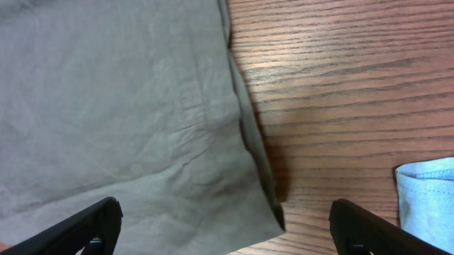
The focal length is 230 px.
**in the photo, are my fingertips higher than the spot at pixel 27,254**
yes

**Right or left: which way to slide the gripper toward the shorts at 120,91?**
left

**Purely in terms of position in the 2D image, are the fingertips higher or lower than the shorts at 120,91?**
lower

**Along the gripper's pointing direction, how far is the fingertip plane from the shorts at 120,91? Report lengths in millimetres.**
147 millimetres

